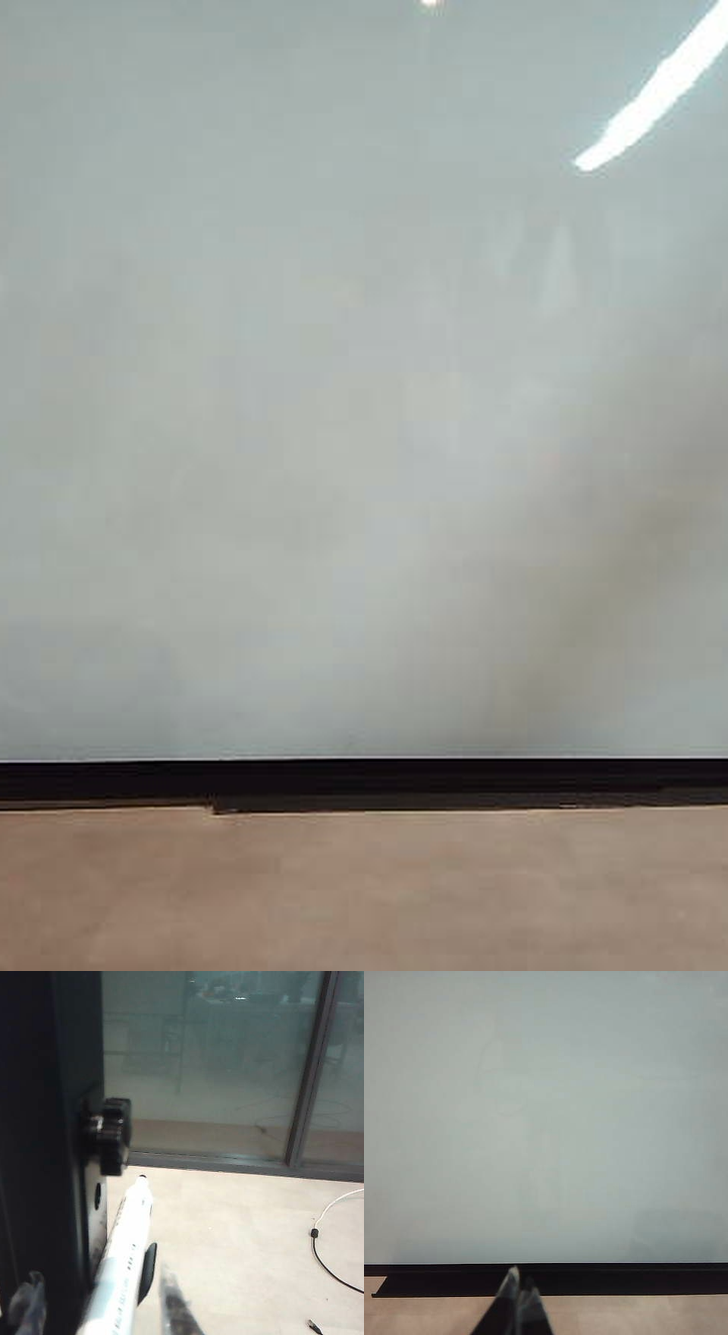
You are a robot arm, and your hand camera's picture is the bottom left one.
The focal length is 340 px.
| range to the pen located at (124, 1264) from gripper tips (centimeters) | 1.8 |
